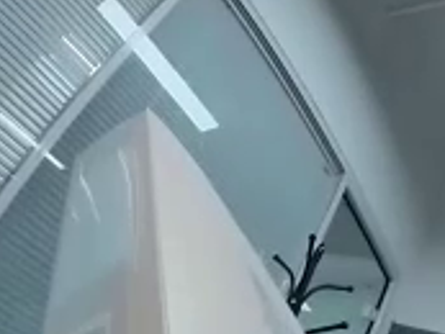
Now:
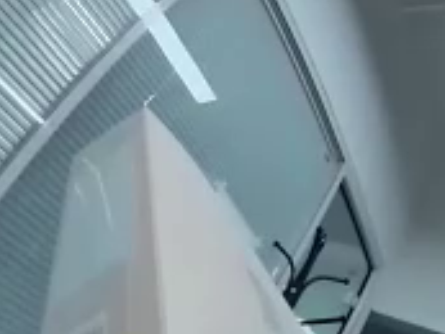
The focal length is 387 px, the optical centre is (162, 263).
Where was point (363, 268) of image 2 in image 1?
[380, 280]
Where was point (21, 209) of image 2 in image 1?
[15, 236]
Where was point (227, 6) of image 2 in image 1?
[207, 29]
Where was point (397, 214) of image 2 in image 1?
[409, 223]
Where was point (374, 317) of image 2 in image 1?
[396, 328]
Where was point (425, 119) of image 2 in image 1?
[428, 123]
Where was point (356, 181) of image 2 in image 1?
[359, 191]
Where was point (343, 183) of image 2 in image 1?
[346, 194]
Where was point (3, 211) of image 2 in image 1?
out of view
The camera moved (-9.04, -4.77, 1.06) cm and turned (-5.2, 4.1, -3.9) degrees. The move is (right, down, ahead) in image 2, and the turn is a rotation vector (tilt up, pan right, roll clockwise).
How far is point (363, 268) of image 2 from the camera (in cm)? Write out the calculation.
Same point in image 1: (380, 280)
Lens distortion: too large to triangulate
Depth by eye ≈ 221.5 cm
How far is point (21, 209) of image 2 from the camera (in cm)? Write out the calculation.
Same point in image 1: (15, 236)
Lens distortion: too large to triangulate
Depth by eye ≈ 87.0 cm
